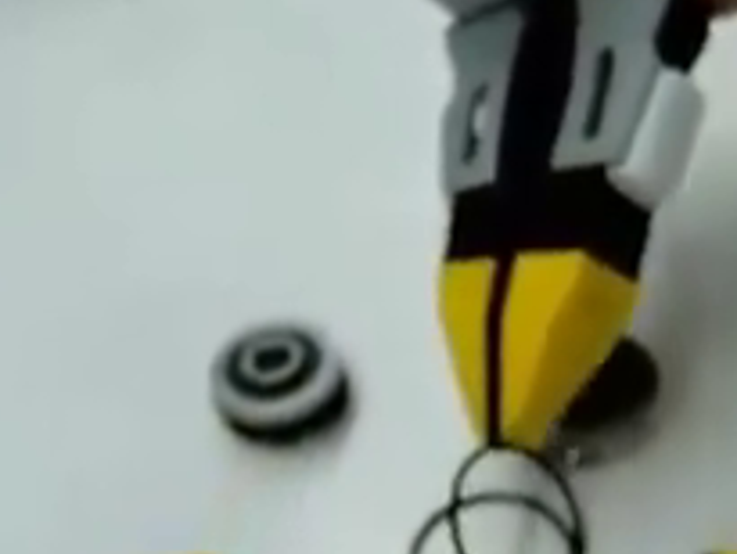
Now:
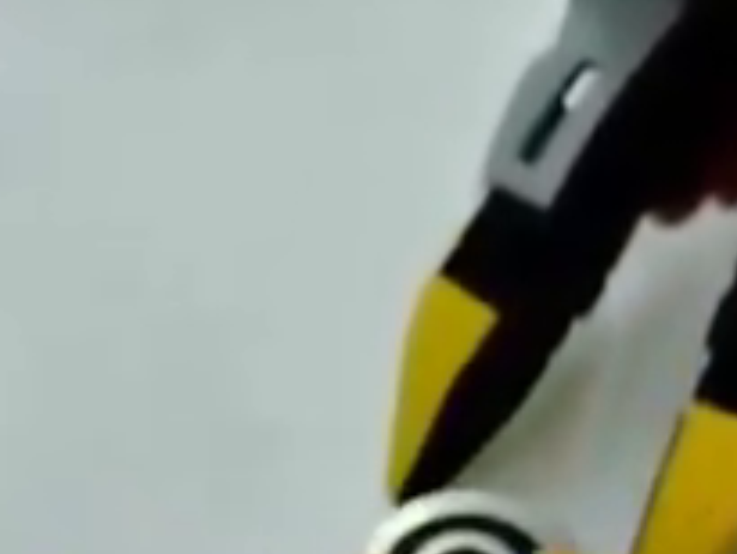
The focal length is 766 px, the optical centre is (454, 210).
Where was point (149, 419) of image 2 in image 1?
[113, 310]
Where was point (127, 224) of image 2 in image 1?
[98, 201]
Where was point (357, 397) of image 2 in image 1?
[240, 287]
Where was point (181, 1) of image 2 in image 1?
[134, 41]
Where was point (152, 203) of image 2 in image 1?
[115, 186]
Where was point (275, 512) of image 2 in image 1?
[186, 351]
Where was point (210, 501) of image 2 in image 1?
[148, 349]
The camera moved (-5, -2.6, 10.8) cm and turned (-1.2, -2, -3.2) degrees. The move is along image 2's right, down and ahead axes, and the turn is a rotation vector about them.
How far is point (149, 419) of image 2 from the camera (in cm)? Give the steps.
Match in image 1: (113, 310)
Lens distortion: too large to triangulate
Depth ≈ 17.4 cm
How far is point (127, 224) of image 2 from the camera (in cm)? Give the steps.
Match in image 1: (98, 201)
Lens distortion: too large to triangulate
Depth ≈ 24.2 cm
